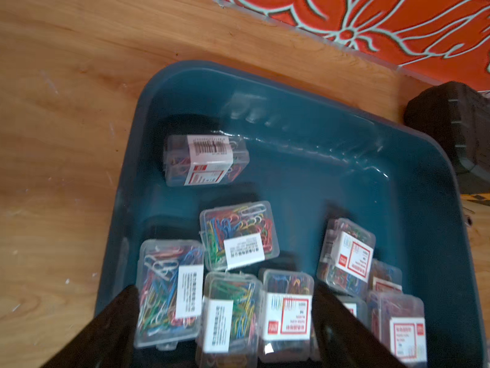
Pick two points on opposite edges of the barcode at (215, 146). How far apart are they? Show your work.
Real size ≈ 2.6 cm
Edge pixels: (195, 147), (226, 146)
Size in pixels = √((226 - 195)² + (147 - 146)²) = 31 px
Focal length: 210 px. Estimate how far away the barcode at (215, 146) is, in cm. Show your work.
Distance = focal length × real size / size in pixels = 210 × 2.6 / 31 = 17.6 cm
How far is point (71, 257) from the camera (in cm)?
16.7
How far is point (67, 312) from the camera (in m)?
0.160
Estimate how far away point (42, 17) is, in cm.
19.4
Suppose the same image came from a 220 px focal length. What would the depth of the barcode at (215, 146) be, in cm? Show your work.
Distance = focal length × real size / size in pixels = 220 × 2.6 / 31 = 18.5 cm
